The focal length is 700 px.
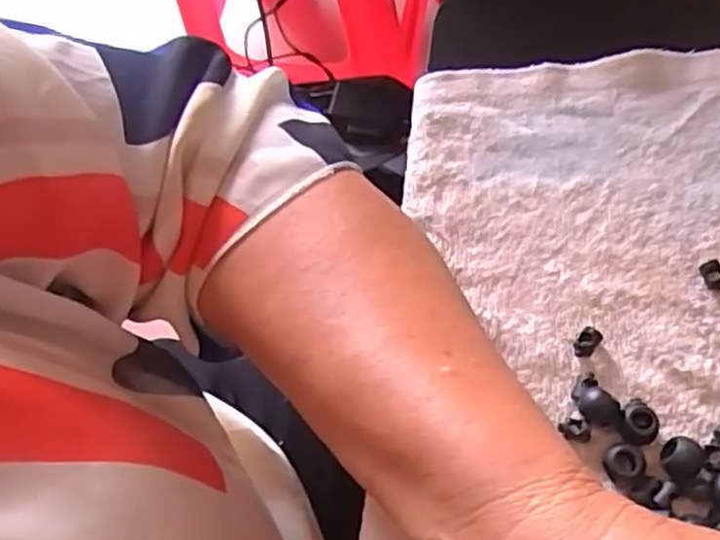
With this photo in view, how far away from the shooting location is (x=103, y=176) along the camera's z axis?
0.257 meters

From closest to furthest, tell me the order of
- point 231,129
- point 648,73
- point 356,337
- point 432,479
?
point 432,479 → point 356,337 → point 231,129 → point 648,73

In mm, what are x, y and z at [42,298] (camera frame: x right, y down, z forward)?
(-108, 11, 257)

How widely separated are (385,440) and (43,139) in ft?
0.478

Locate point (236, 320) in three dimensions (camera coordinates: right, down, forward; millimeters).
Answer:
(-45, 20, 271)

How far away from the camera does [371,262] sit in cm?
24.4

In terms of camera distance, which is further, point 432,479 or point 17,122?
point 17,122

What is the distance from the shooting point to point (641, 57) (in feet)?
1.065

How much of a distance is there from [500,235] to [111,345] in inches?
6.57

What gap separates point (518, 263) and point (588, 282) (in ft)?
0.100

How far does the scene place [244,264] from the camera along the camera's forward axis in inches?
10.26

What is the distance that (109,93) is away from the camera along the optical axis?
0.884ft

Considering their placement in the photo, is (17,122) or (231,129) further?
(231,129)

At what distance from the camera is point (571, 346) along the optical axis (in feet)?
0.903

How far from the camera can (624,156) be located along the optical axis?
1.014 ft

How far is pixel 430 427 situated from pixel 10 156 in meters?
0.155

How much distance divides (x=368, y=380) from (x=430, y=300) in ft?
0.115

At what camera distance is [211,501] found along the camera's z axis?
274 millimetres

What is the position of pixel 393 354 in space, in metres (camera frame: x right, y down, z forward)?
(0.012, 0.027, 0.220)

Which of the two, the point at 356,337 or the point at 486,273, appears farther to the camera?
the point at 486,273

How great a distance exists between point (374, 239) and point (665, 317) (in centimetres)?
12.6

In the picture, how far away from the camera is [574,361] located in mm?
273

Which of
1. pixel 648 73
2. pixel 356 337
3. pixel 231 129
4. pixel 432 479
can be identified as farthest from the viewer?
pixel 648 73
